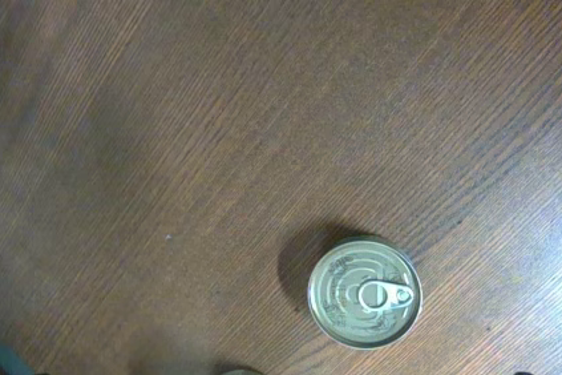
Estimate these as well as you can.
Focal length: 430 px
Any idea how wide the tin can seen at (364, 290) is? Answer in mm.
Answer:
75 millimeters.
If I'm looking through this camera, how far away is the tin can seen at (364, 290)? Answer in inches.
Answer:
11.4 inches.
